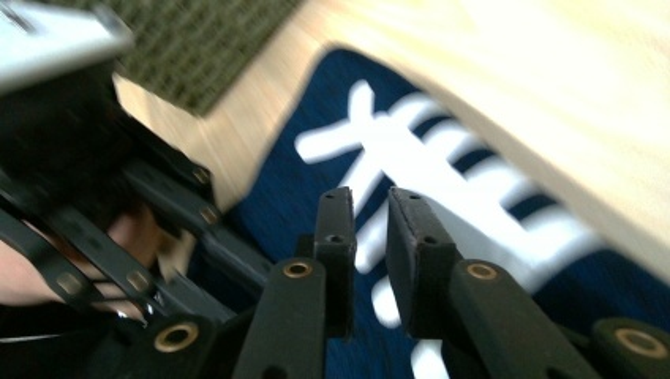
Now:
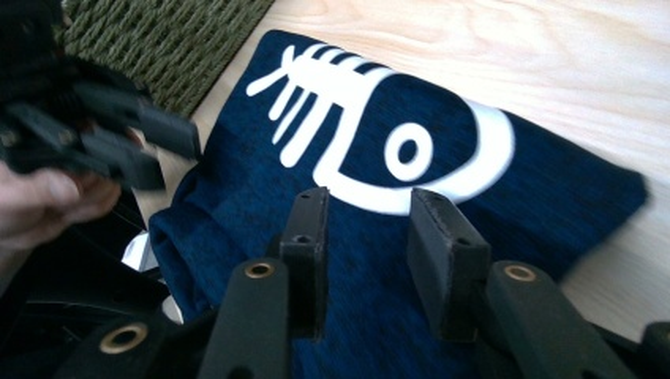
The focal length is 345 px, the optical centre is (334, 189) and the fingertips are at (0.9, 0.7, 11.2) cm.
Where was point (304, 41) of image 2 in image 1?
[389, 84]
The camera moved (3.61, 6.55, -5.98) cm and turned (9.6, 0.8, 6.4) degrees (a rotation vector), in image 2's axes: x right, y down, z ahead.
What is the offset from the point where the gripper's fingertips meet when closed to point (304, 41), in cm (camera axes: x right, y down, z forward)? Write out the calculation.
In image 1: (389, 84)
Lens distortion: small
With the camera's turn undone = (389, 84) rotated by (-9.6, -0.8, -6.4) degrees = (374, 140)
Disparity in y = 140 − 41 = 99 px
Pixels from centre = 140 − 189 = -49 px
Depth = (focal length × move down − pixels from centre × move ahead) / disparity = (345 × 6.55 − (-49) × (-5.98)) / 99 = (2259.75 − 293.02) / 99 = 1966.73 / 99 = 19.9 cm
Right of the camera = (x − centre x) × depth / focal length = (304 − 334) × 19.9 / 345 = -1.7 cm
Down from the camera = (y − centre y) × depth / focal length = (41 − 189) × 19.9 / 345 = -8.5 cm
From the fingertips = (right, down, depth) − fingertips = (-1.7, -8.5, 19.9) − (0.9, 0.7, 11.2) = (-2.6, -9.2, 8.7) cm
Between the fingers? no
